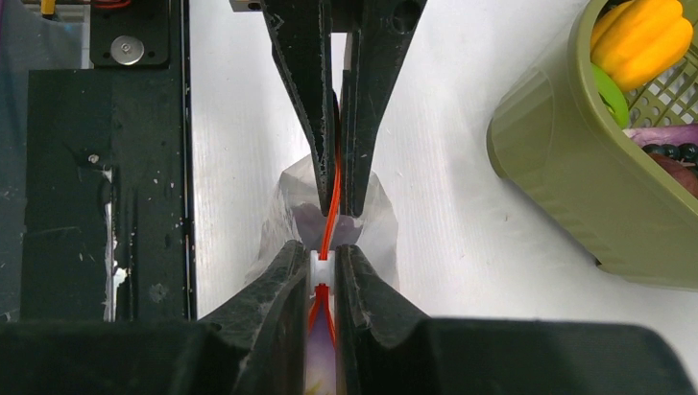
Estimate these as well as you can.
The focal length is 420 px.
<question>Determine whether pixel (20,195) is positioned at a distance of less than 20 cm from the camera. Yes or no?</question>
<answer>no</answer>
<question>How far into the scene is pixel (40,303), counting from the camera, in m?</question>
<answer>It's about 0.332 m away.</answer>
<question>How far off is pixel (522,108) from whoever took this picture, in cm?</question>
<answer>Somewhere near 35.0 cm.</answer>
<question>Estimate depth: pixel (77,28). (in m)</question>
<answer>I'd estimate 0.379 m.</answer>
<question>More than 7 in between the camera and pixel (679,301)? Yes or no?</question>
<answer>yes</answer>
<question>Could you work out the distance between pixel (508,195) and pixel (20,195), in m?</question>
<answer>roughly 0.455 m</answer>
